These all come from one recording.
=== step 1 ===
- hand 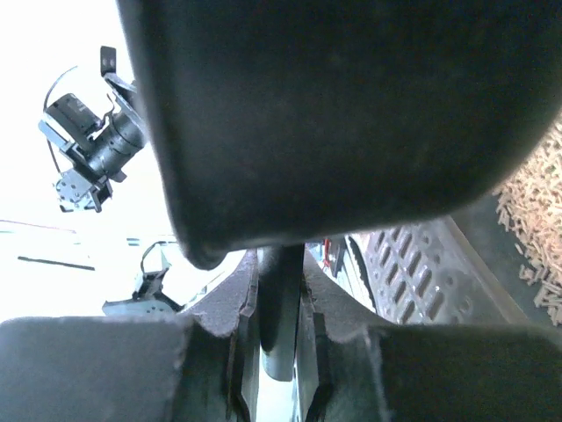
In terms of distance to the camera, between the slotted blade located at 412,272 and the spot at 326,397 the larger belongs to the slotted blade located at 412,272.
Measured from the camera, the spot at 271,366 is 11.5cm away.
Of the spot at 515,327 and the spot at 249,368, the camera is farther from the spot at 249,368.
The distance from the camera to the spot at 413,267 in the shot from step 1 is 13.4cm.
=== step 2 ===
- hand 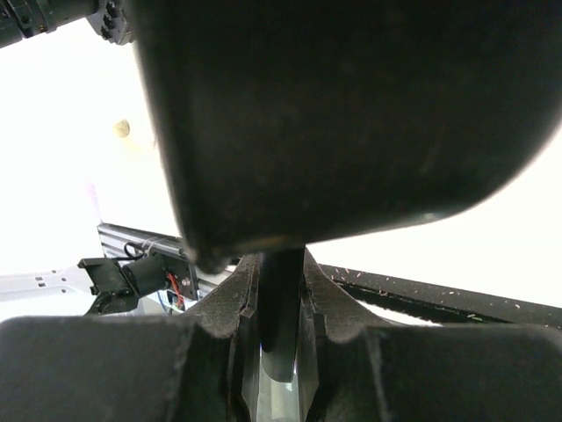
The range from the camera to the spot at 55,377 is 3.0cm.
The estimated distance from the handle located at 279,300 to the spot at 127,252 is 61.7cm.
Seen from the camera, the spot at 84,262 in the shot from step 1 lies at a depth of 87.5cm.
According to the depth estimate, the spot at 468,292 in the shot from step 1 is 10.4cm from the camera.
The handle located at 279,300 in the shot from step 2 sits 9.9cm from the camera.
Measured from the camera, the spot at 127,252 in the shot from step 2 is 64.0cm away.
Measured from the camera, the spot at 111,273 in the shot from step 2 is 51.7cm away.
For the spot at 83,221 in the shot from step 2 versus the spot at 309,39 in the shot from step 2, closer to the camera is the spot at 309,39 in the shot from step 2.
